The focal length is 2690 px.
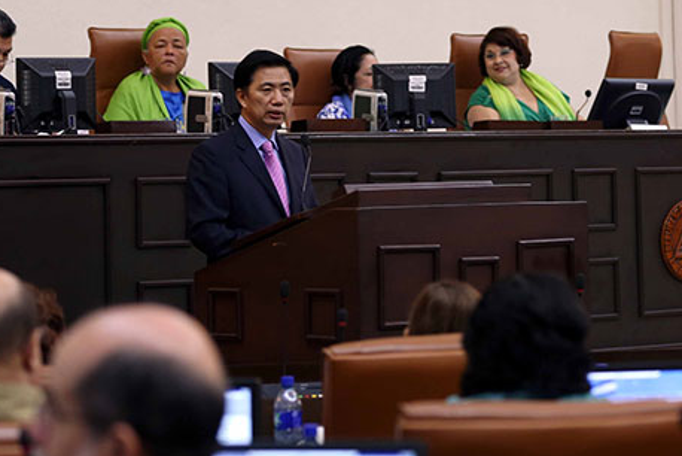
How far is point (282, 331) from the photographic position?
337 inches

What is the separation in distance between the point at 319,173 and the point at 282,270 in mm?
2660

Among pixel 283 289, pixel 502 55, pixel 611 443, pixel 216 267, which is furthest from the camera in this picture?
pixel 502 55

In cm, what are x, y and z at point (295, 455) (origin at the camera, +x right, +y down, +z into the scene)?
(-6, 28, 327)

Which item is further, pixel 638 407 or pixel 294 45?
pixel 294 45

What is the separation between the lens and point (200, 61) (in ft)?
59.4

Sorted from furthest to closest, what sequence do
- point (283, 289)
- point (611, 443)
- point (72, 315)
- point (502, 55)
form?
point (502, 55) → point (72, 315) → point (283, 289) → point (611, 443)

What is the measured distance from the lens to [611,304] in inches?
465

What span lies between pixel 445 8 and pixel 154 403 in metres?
17.5

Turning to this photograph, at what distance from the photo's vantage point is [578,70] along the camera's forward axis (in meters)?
20.9

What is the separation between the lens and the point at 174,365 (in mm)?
2482

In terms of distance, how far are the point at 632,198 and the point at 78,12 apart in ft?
20.2

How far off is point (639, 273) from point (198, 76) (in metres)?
6.82

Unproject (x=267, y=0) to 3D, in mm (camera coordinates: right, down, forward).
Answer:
(-507, -1563, 18510)

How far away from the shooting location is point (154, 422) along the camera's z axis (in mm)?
2487

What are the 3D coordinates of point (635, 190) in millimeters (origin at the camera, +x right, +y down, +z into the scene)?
(1320, -170, 12045)

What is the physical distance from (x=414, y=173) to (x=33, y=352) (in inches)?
289

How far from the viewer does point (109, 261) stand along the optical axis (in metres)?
10.8

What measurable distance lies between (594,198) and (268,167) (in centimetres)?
289

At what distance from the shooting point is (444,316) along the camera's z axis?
509 centimetres

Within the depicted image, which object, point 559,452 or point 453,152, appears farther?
point 453,152

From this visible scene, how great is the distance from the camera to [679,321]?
1197cm

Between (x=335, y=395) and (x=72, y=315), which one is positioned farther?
(x=72, y=315)
